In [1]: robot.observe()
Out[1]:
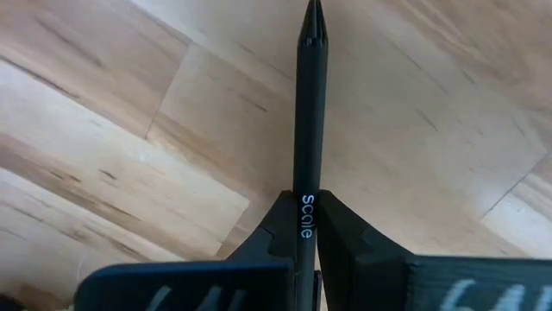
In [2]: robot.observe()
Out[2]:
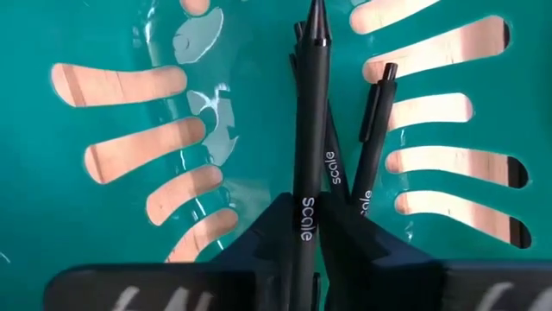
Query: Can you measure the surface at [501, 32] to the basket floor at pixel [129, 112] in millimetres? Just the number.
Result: 145
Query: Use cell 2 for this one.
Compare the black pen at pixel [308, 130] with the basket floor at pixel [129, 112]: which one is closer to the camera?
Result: black pen
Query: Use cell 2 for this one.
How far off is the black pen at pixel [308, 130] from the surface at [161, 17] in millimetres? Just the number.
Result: 91
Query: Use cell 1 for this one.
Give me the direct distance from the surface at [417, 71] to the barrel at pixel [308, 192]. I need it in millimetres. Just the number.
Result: 59
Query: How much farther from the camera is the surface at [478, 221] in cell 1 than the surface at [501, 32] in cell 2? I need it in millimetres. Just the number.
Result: 25
